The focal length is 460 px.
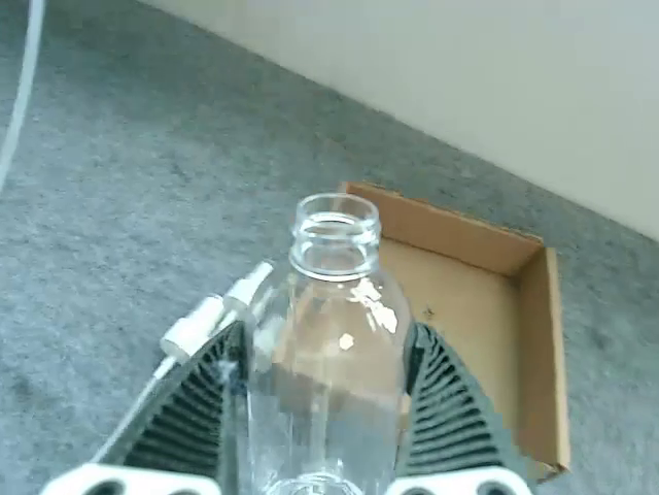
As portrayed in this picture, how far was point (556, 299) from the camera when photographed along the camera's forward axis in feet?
0.968

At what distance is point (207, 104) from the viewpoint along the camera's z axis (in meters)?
0.430

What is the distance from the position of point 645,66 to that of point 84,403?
432 millimetres

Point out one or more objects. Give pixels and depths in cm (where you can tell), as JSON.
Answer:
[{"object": "box", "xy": [469, 284], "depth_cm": 34.2}, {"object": "clear bottle", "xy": [327, 310]}]

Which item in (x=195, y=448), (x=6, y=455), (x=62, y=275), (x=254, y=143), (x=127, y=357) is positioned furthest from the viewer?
(x=254, y=143)

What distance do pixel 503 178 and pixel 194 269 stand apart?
287mm

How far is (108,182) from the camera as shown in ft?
1.154

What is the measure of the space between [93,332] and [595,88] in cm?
39.9

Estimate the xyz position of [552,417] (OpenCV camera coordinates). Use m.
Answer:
(0.111, 0.089, 0.245)

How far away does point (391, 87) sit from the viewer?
1.477 feet

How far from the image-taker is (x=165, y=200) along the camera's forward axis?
0.349 metres

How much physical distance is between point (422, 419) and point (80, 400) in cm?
22.5

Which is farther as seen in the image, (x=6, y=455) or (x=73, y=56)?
(x=73, y=56)

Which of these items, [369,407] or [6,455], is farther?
[6,455]

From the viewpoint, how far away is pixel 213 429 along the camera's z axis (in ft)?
0.295

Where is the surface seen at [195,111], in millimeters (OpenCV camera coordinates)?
(-132, -123, 420)

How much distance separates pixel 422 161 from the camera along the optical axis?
0.428 metres

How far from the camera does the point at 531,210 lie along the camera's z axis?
1.340 ft
